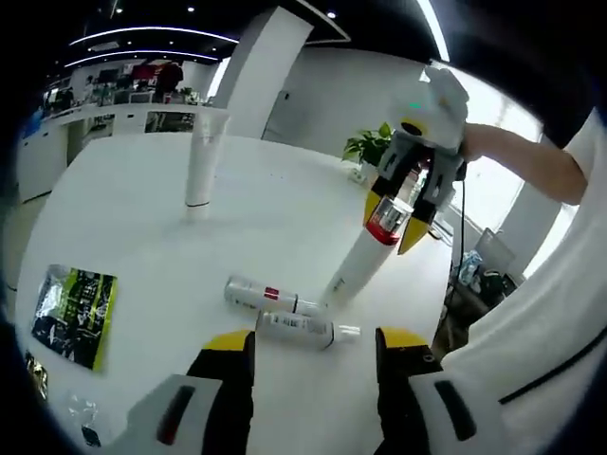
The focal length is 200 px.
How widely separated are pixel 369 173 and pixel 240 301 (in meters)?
0.966

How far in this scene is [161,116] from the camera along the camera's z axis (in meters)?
1.867

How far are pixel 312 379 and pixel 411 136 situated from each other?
0.907 ft

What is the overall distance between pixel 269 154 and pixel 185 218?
64.8cm

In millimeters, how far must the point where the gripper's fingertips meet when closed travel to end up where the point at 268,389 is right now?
103

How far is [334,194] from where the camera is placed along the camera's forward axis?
682mm

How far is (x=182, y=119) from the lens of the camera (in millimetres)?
2208

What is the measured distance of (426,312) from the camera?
0.341 metres

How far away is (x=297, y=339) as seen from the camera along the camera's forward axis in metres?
0.193

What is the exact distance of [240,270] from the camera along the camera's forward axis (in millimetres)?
258

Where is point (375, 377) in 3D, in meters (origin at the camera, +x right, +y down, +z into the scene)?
(0.077, 0.168, 0.195)

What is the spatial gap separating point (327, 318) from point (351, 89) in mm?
3067

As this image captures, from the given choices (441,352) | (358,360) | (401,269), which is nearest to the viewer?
(358,360)

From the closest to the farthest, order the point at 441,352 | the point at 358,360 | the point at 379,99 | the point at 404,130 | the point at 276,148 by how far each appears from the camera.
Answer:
the point at 404,130, the point at 358,360, the point at 276,148, the point at 441,352, the point at 379,99

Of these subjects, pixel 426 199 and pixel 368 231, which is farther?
pixel 368 231

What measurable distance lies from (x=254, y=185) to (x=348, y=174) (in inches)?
26.16

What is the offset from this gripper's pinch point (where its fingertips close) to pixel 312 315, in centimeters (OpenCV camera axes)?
(0.3, 3.7, 9.9)

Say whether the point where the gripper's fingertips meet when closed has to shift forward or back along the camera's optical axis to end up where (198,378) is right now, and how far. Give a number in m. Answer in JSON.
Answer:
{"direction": "back", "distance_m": 0.073}

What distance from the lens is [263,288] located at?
21.7 cm

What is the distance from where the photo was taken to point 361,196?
0.829m

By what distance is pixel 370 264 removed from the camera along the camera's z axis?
24.0 cm

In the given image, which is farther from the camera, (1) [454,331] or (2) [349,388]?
(1) [454,331]

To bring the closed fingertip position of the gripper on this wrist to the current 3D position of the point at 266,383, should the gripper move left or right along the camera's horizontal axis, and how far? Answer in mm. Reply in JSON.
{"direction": "left", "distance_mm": 42}

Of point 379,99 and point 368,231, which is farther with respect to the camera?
point 379,99

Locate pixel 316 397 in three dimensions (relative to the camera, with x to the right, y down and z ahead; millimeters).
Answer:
(4, 159, 157)

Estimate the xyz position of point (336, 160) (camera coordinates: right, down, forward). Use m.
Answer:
(0.176, -0.592, 1.397)

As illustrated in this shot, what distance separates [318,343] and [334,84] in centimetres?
330.9
